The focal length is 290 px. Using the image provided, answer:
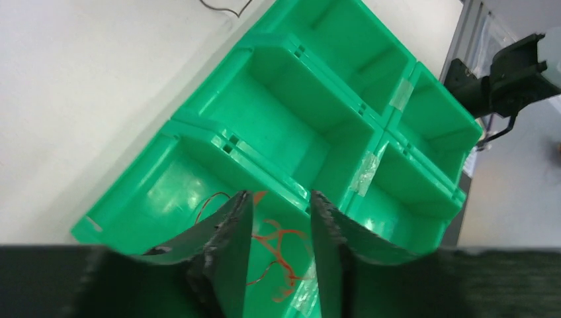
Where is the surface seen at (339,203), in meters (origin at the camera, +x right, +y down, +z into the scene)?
(0.050, 0.039, 0.266)

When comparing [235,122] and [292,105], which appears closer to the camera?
[235,122]

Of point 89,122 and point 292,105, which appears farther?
point 292,105

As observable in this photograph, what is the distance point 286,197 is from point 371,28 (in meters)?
0.24

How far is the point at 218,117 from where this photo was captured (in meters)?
0.31

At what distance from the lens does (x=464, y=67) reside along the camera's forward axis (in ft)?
1.74

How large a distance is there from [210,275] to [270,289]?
8.59 inches

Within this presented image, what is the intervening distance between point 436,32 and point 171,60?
1.563ft

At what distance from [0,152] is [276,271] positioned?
25.1 centimetres

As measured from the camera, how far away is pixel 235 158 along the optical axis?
0.23 m

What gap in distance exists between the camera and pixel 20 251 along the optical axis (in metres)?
0.03

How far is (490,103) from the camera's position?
0.43 metres

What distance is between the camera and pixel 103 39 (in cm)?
27.6

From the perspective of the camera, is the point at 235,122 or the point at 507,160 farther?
the point at 507,160

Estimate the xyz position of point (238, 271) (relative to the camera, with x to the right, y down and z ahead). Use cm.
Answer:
(-1.6, 3.9, 10.2)

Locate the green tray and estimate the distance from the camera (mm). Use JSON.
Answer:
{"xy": [264, 46], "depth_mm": 284}

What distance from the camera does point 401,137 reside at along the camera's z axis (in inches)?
12.45

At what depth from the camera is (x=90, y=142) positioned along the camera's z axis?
0.26 metres
